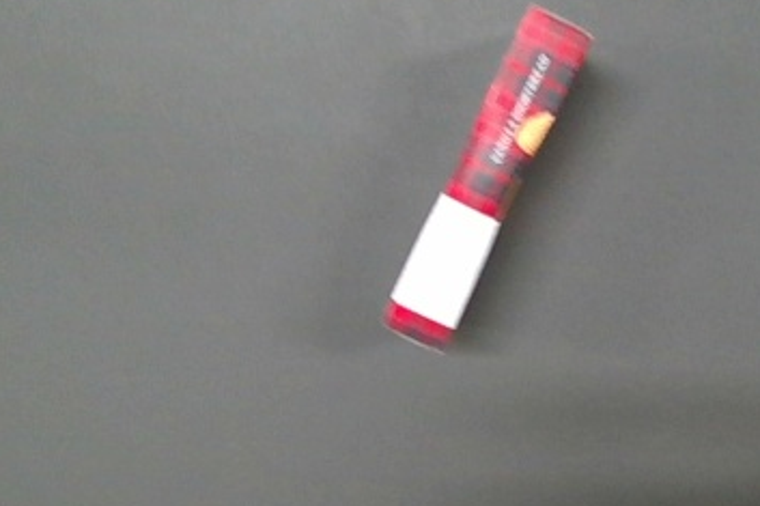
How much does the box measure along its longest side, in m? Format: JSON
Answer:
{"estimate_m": 0.214}
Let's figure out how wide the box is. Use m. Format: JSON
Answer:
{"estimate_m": 0.037}
